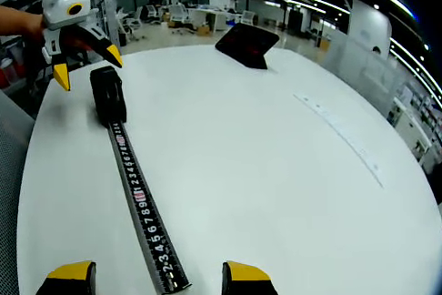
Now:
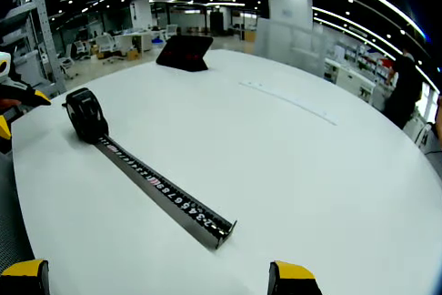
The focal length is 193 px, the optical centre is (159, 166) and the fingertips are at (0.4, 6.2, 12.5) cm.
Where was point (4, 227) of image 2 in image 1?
[2, 189]
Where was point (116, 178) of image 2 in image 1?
[110, 176]
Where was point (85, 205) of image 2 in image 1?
[71, 197]
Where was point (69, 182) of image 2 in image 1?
[68, 166]
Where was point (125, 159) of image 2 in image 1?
[126, 159]
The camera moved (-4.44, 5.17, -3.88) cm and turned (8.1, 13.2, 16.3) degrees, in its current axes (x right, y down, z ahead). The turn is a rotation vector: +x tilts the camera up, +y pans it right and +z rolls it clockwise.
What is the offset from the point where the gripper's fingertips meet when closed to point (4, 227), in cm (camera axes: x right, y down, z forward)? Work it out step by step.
Same point in image 1: (2, 189)
Lens distortion: too large to triangulate
Estimated depth ≈ 19.5 cm
Right of the camera ≈ -21.7 cm
Down from the camera ≈ 8.4 cm
From the fingertips = (right, down, depth) − fingertips = (-21.7, 8.4, 19.5) − (0.4, 6.2, 12.5) = (-22.1, 2.2, 7.0) cm
Between the fingers? no
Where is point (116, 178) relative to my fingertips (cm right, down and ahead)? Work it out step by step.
Same point in image 1: (110, 176)
Lens distortion: small
Corrected for the turn = (110, 176) rotated by (-8.1, -13.2, -16.3) degrees = (67, 228)
Shift in y = 228 − 178 = 50 px
Pixels from centre = 228 − 166 = 62 px
Depth = (focal length × move down − pixels from centre × move ahead) ÷ shift = (193 × 5.17 − 62 × (-3.88)) ÷ 50 = (997.81 − (-240.56)) ÷ 50 = 1238.37 ÷ 50 = 24.8 cm
Right of the camera = (x − centre x) × depth ÷ focal length = (116 − 159) × 24.8 ÷ 193 = -5.5 cm
Down from the camera = (y − centre y) × depth ÷ focal length = (178 − 166) × 24.8 ÷ 193 = 1.5 cm
From the fingertips = (right, down, depth) − fingertips = (-5.5, 1.5, 24.8) − (0.4, 6.2, 12.5) = (-5.9, -4.7, 12.3) cm
Between the fingers? no
